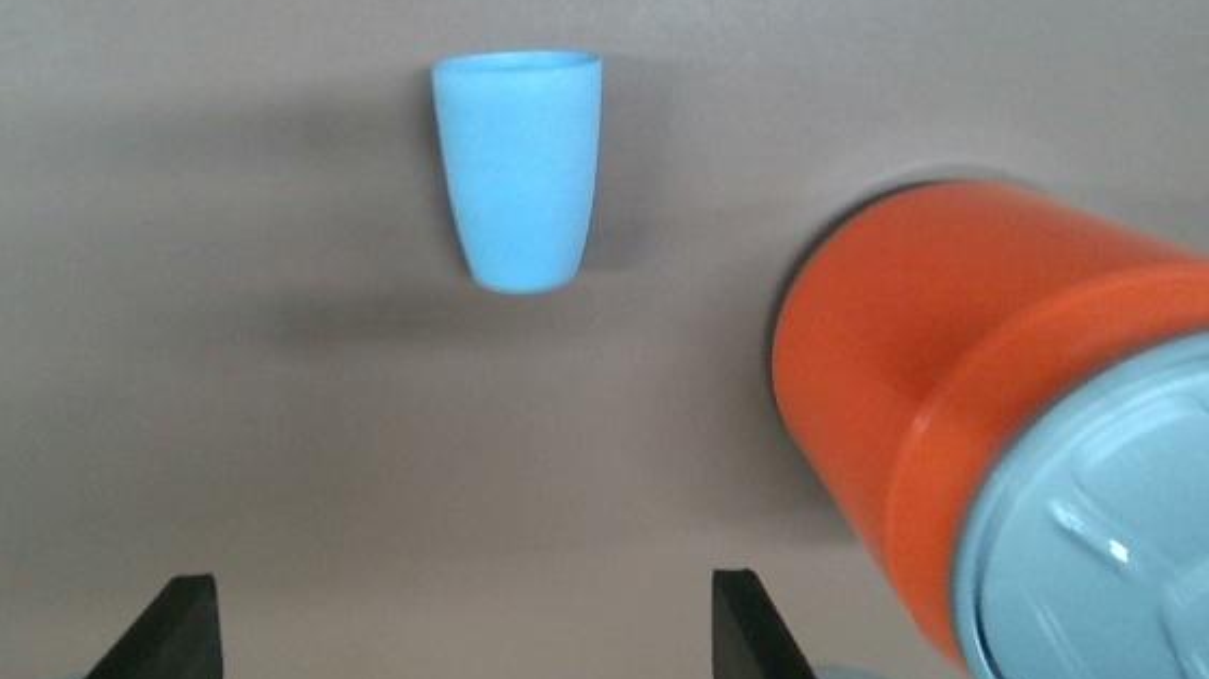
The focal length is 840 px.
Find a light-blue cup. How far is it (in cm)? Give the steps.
Pixel: (513, 113)
Edges: (446, 171), (595, 171)
Apparent size = 595 - 446 = 149 px
Real size ~ 6.9 cm
Depth = focal length * real size / apparent size = 840 * 6.9 / 149 = 38.9 cm
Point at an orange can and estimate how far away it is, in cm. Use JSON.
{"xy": [957, 308], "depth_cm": 30.6}
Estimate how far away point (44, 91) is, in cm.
43.1
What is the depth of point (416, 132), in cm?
43.2
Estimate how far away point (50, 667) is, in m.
0.537
